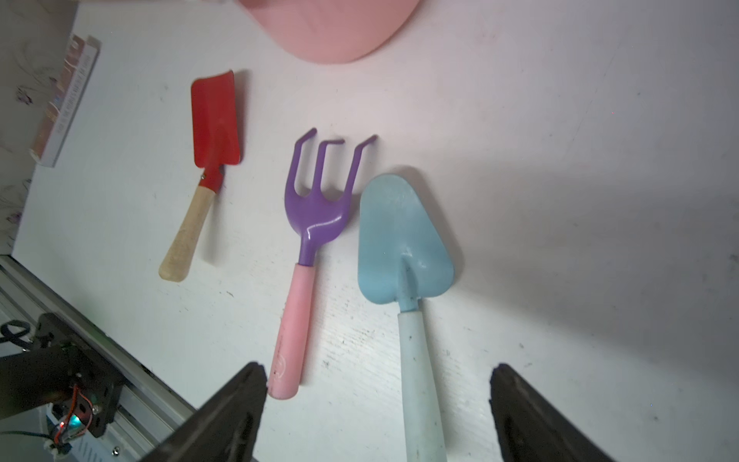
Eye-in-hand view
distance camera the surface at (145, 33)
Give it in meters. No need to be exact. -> Estimated at 0.36 meters.
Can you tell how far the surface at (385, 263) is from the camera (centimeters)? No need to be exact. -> Estimated at 20 centimeters.
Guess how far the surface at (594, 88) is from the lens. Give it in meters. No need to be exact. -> I'd estimate 0.17 meters.
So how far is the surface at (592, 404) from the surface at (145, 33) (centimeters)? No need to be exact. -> approx 60 centimeters
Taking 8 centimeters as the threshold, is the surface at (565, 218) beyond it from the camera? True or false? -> true
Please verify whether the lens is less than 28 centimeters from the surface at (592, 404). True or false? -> true
